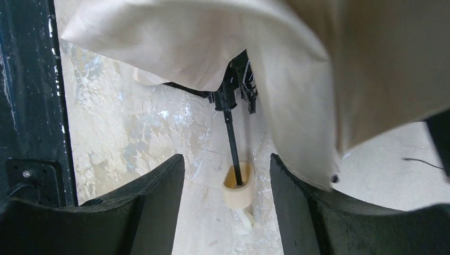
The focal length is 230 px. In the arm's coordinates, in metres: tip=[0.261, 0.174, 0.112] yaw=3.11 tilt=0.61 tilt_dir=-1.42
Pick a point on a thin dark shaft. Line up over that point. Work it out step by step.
Thin dark shaft: at (227, 112)
Where the gripper would land: (239, 134)
Offset right in the picture: about -0.010 m
Offset up in the picture: about 0.027 m
Picture right, in the arm's axes = (cos(yaw), sin(yaw)) = (cos(3.11), sin(3.11)) = (-1.000, 0.032)
Picture up, in the arm's axes = (-sin(yaw), cos(yaw)) = (-0.032, -1.000)
Move = offset right * picture right + offset up * picture up = -0.010 * (-1.000, 0.032) + 0.027 * (-0.032, -1.000) = (0.009, -0.027) m
New position = tip + move = (0.261, 0.174) + (0.009, -0.027) = (0.270, 0.147) m
Distance to move = sqrt(0.009^2 + (-0.027)^2) = 0.028 m
Already lined up (within 0.02 m)? 0.028 >= 0.02, so no
